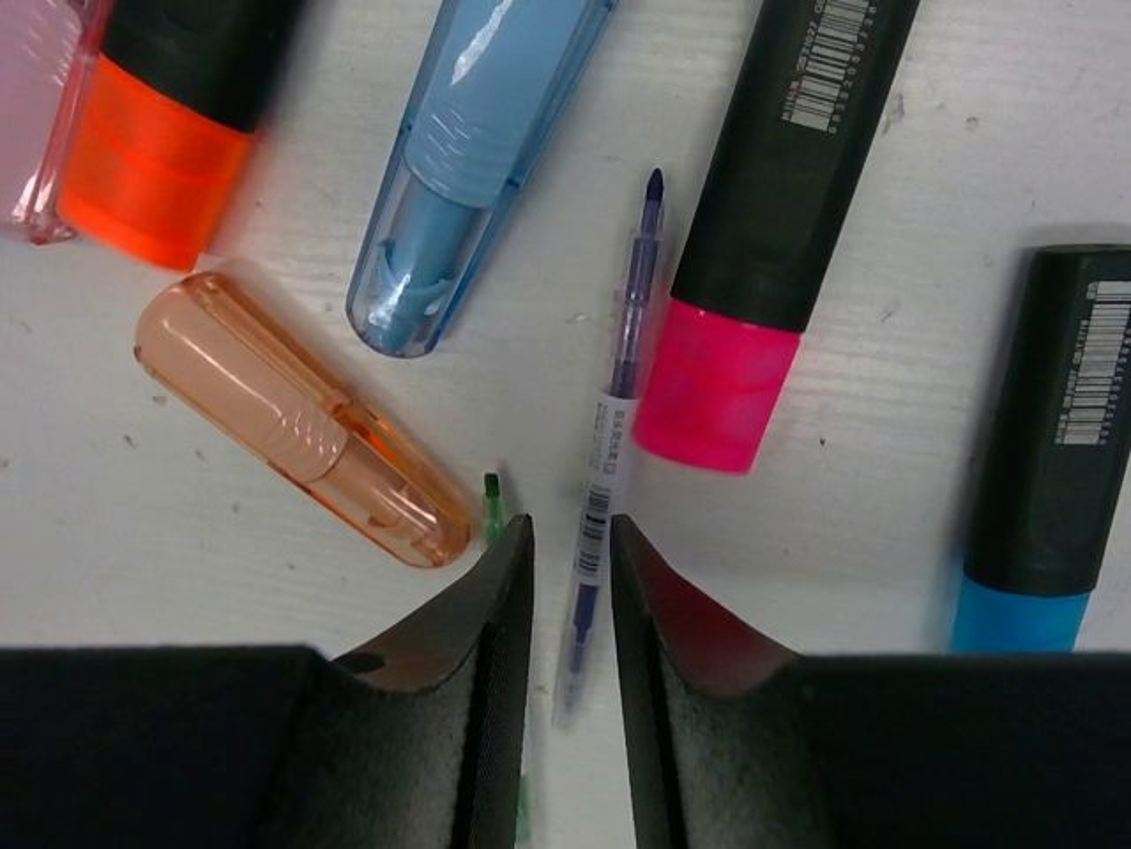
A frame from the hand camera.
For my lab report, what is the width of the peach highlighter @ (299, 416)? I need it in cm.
Approximately 2.5 centimetres.

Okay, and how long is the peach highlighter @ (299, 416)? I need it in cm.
It comes to about 8.5 centimetres.

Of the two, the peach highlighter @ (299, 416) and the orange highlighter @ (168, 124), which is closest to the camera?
Going with the orange highlighter.

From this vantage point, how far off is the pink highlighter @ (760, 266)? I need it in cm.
Approximately 12.7 centimetres.

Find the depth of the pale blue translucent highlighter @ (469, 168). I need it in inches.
The camera is 4.9 inches from the pale blue translucent highlighter @ (469, 168).

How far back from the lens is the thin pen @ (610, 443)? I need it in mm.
Estimated at 153 millimetres.

